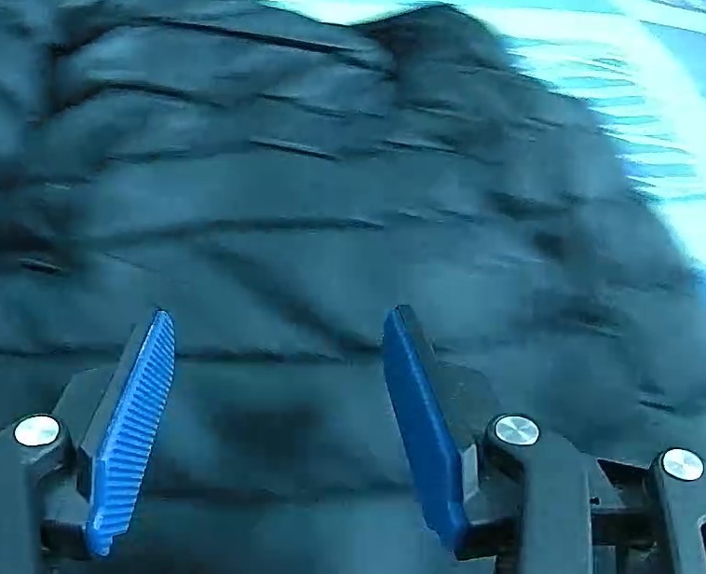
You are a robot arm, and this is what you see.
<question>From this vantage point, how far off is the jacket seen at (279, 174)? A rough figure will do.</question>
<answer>Approximately 19 cm</answer>
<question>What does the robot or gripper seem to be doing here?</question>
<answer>It seems to be reaching toward a large piece of dark fabric with its jaws open, perhaps to grasp it.</answer>
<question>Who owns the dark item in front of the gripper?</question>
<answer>The photo doesn't show who owns it, so I can't tell.</answer>
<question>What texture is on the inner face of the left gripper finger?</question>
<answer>Rows of parallel ridges</answer>
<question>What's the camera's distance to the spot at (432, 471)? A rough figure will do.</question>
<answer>Approximately 8 cm</answer>
